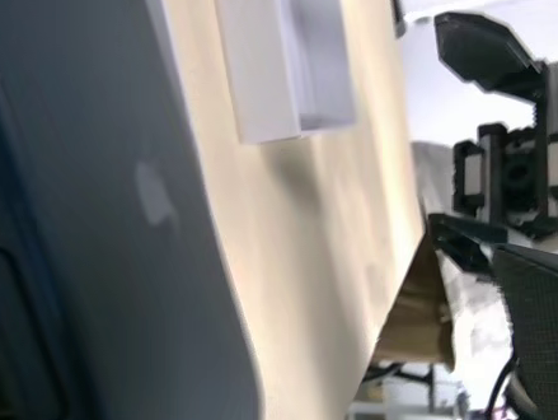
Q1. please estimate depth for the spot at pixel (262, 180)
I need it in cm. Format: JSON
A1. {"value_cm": 21.7}

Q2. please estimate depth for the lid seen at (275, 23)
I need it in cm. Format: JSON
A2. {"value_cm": 19.5}

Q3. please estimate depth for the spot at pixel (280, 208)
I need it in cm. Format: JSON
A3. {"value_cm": 23.1}

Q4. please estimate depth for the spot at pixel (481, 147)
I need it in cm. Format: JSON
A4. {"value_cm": 23.9}

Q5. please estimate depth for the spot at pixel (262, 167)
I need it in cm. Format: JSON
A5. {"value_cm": 21.8}

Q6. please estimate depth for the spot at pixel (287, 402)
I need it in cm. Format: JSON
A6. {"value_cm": 22.2}

